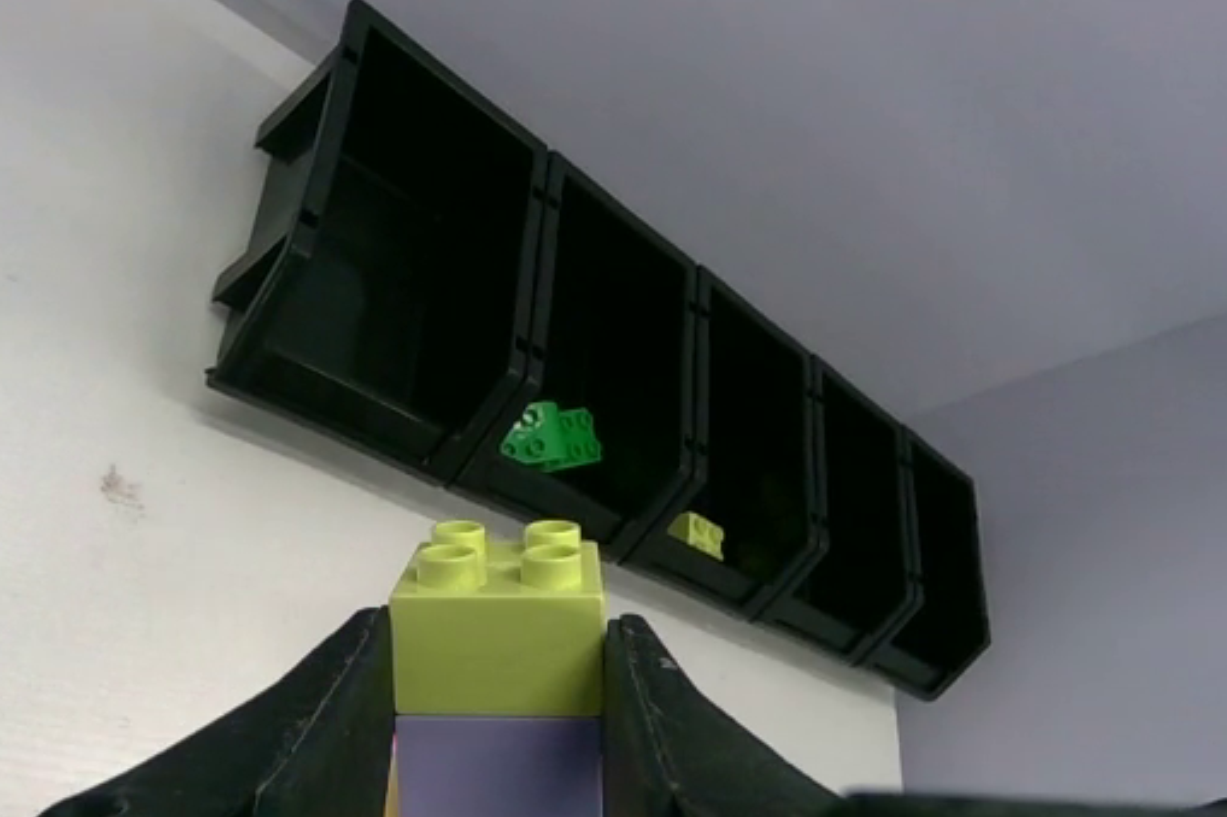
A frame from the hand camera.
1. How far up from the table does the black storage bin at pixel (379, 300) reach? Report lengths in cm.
8.0
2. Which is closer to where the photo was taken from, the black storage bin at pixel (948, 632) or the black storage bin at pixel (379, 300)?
black storage bin at pixel (379, 300)
